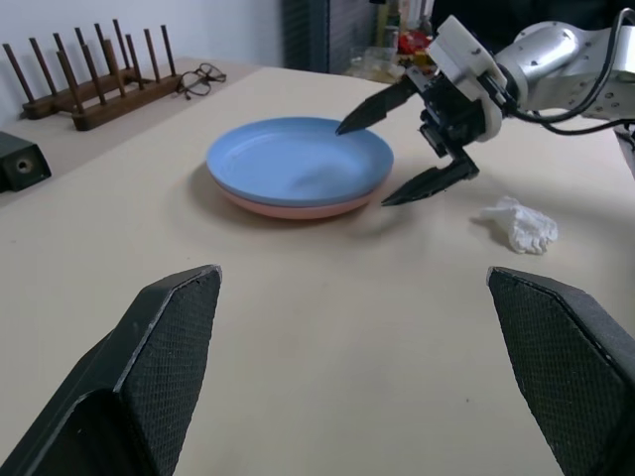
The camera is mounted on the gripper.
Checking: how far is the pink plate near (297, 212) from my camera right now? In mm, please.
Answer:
approx. 341 mm
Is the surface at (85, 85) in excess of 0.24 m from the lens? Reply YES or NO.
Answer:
YES
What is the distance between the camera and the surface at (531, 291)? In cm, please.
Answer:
approx. 8.4 cm
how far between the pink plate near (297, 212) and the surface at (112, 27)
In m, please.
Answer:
approx. 0.536 m
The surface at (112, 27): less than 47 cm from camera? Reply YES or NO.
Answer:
NO
